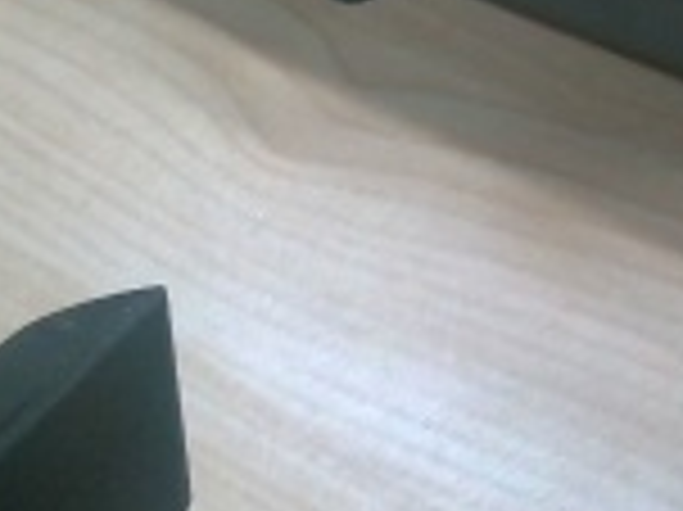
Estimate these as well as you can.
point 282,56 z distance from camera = 0.220 m.
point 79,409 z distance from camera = 0.081 m.
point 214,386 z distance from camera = 0.179 m.
